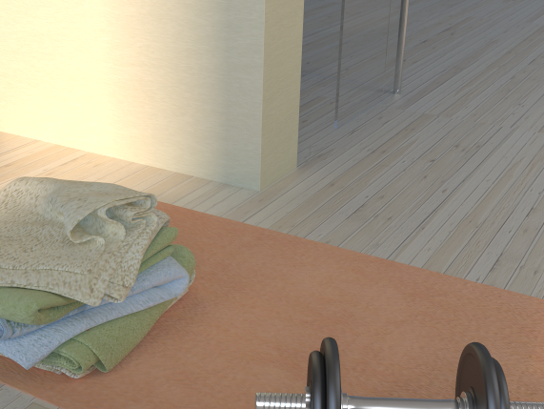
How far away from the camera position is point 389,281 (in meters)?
1.64

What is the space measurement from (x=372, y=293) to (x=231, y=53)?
0.69m

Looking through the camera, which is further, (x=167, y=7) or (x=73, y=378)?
(x=167, y=7)

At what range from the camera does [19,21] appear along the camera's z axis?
2237 millimetres

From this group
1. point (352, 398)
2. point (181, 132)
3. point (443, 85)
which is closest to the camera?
point (352, 398)

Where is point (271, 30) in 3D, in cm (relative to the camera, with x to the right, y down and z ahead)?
(0, -40, 192)

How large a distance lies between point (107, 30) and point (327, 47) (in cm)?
107

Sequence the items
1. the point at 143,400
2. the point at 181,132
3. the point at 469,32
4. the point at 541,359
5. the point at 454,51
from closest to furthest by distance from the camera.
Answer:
the point at 143,400
the point at 541,359
the point at 181,132
the point at 454,51
the point at 469,32

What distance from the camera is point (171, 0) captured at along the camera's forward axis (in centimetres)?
199

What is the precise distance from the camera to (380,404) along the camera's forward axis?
1105 mm

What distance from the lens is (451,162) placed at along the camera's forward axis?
7.47 feet

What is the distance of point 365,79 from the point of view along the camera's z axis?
2586 mm

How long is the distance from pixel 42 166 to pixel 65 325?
0.95 metres

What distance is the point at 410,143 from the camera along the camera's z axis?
2413 millimetres

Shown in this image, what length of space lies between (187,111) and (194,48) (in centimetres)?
16

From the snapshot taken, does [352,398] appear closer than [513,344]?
Yes

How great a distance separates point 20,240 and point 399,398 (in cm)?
67

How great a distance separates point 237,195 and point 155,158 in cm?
28

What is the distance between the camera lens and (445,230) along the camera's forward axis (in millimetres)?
1871

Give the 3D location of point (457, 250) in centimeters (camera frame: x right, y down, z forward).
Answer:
(39, 9, 178)

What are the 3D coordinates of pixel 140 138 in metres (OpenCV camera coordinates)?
(-0.34, -0.17, 2.17)

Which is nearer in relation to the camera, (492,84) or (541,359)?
(541,359)

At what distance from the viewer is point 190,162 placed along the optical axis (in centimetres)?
212
